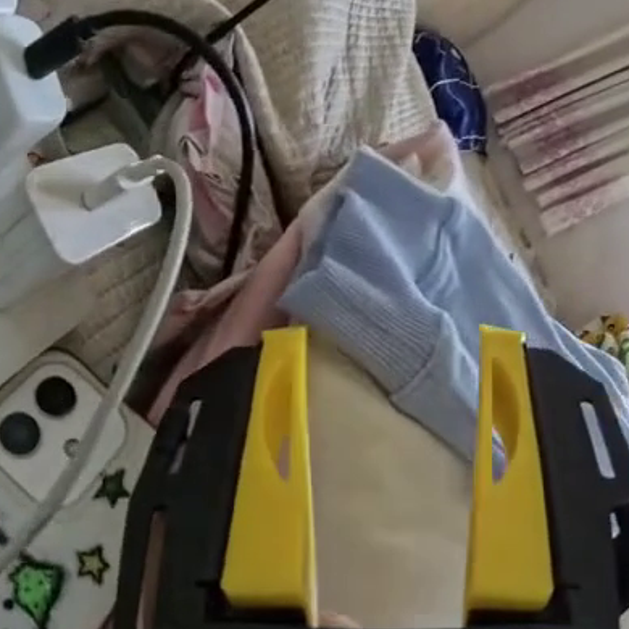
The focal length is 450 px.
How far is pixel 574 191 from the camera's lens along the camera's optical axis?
5.677 feet

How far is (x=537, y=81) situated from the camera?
1.711m

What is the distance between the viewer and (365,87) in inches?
18.13

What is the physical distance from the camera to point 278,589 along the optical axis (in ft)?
0.205

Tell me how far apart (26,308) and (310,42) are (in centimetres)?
27.9

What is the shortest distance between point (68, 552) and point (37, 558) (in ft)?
0.044

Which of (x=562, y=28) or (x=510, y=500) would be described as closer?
(x=510, y=500)

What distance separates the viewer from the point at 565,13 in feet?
5.294

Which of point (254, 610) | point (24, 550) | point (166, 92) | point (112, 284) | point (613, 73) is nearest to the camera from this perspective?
point (254, 610)

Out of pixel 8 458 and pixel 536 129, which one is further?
pixel 536 129

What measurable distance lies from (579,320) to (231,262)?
88.96 inches

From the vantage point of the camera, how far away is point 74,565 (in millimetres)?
158

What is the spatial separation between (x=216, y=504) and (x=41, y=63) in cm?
16.5

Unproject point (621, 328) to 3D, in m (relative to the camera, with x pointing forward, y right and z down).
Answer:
(1.716, 1.362, 0.060)

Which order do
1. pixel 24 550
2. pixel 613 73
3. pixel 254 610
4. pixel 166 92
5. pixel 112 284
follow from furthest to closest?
pixel 613 73, pixel 166 92, pixel 112 284, pixel 24 550, pixel 254 610

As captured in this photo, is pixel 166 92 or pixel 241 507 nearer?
pixel 241 507

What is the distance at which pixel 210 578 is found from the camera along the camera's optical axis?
64 millimetres

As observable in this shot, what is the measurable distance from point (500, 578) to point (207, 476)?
5.4cm

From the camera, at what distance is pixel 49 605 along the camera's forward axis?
14.3 cm

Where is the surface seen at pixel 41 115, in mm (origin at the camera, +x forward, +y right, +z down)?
(142, -102, -71)

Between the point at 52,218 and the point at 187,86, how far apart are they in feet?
0.577

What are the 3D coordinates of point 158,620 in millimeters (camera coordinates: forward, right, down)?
(59, -26, 46)

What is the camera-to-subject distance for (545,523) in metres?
0.065
